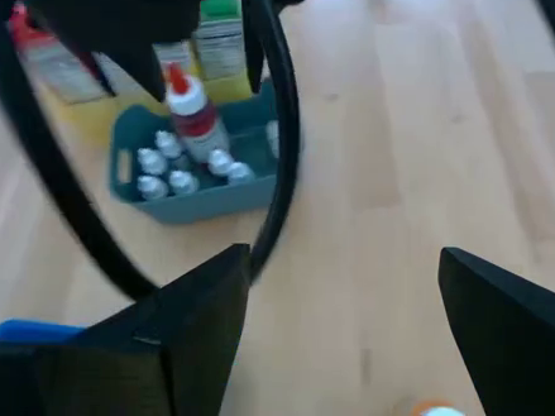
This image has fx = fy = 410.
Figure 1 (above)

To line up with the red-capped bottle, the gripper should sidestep left.
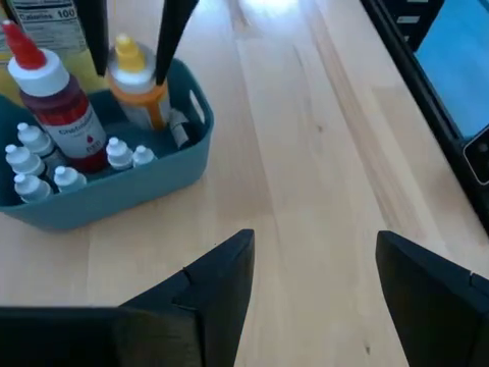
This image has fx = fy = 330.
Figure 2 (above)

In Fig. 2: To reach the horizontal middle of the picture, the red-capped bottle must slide right.
